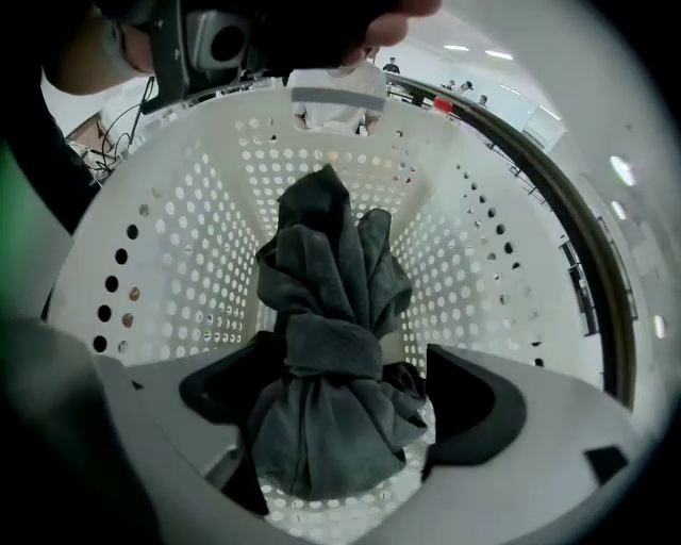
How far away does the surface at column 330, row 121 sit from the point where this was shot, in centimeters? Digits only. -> 56.4
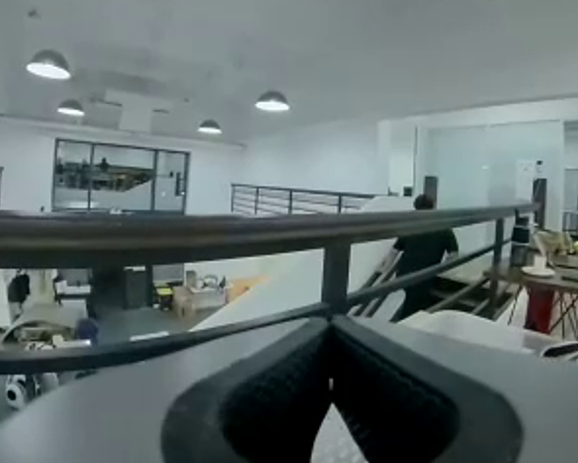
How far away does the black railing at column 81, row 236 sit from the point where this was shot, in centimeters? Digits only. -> 40.7
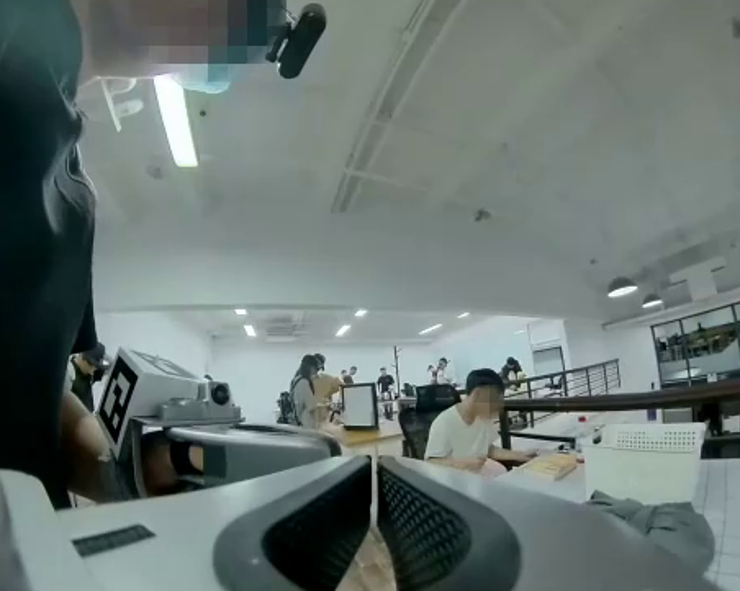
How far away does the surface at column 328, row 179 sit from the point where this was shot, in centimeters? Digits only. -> 266.3
